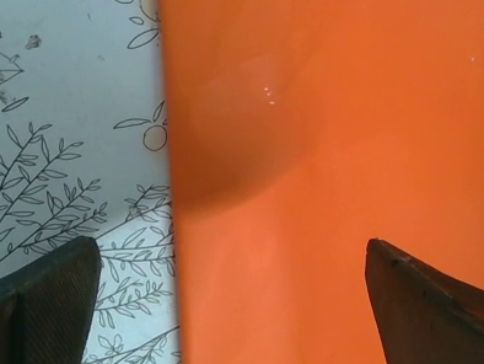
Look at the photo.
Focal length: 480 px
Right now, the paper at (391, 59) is 0.11 m from the gripper tips.
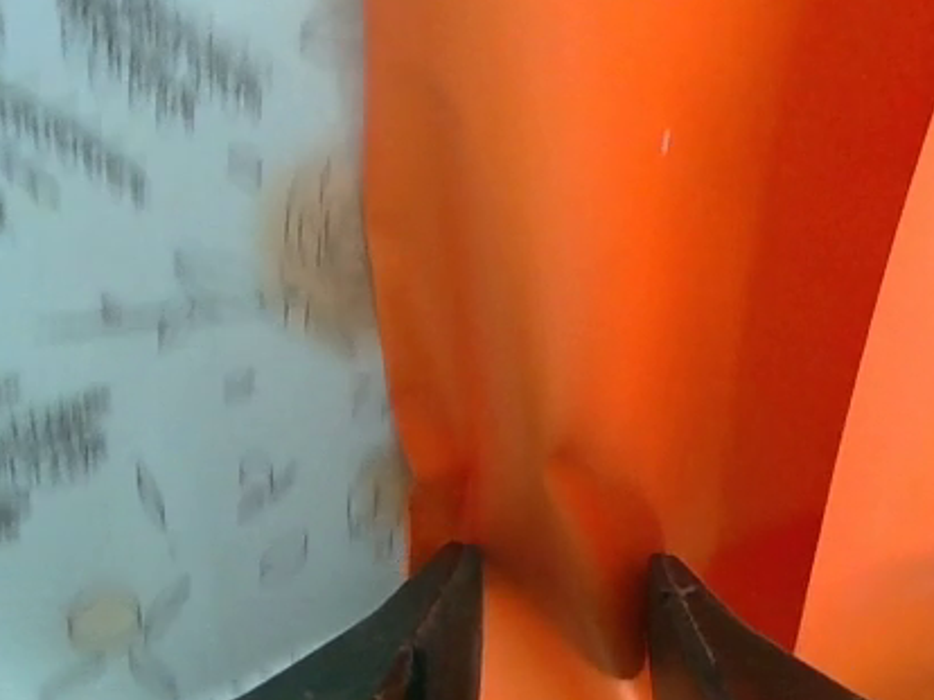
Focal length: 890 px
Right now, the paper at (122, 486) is 0.07 m from the gripper tips.
